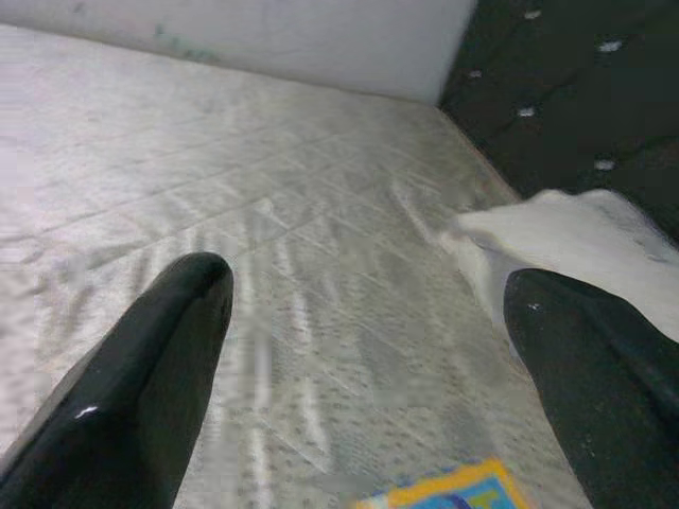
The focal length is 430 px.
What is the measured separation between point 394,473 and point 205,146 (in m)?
0.674

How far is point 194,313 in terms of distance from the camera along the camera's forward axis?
0.253 ft

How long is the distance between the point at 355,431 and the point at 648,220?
595mm

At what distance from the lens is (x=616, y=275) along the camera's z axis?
54.9cm

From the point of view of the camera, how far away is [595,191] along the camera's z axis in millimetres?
786

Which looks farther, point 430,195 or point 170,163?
point 430,195

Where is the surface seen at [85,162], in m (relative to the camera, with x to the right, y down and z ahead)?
(-0.427, -0.152, 0.703)

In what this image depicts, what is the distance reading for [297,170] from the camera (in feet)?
2.829

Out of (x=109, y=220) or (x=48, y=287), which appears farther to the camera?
(x=109, y=220)

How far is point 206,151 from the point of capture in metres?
0.829

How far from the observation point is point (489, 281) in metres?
0.656

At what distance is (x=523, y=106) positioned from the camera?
3.318 feet

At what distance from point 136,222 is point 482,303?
0.537 m

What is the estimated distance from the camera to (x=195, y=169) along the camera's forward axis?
0.771 m

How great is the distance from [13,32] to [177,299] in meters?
1.317

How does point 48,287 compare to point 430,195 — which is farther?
point 430,195

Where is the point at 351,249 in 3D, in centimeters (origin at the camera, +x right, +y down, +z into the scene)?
(1.2, -0.8, 70.5)

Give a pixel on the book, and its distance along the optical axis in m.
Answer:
(446, 492), 0.432 m
